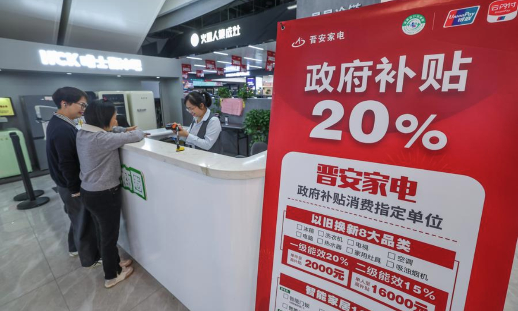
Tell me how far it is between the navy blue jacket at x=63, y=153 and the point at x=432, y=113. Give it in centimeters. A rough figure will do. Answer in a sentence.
The 3D distance between the navy blue jacket at x=63, y=153 and the point at x=432, y=113 comes to 282 centimeters.
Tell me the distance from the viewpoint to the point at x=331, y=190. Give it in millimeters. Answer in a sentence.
From where the picture was taken, the point at x=331, y=190 is about 1520 millimeters away.
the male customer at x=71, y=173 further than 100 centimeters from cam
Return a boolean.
true
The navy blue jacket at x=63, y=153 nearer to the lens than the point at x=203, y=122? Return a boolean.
true
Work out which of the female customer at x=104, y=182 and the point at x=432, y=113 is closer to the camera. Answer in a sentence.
Measured from the camera, the closer of the female customer at x=104, y=182 and the point at x=432, y=113 is the point at x=432, y=113.
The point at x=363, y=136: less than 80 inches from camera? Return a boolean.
true
